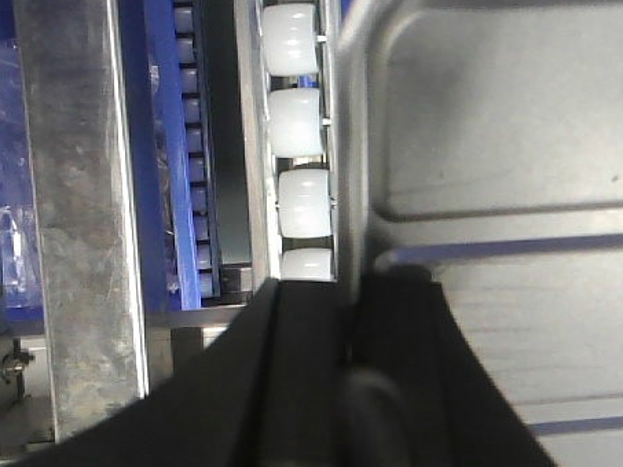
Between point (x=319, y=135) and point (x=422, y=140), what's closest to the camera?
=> point (x=422, y=140)
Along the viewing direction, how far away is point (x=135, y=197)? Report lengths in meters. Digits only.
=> 0.265
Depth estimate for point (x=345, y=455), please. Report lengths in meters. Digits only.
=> 0.076
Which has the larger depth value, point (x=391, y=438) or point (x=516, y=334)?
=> point (x=516, y=334)
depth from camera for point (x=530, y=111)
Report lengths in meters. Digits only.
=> 0.110
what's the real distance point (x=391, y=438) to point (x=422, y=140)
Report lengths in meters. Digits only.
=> 0.051
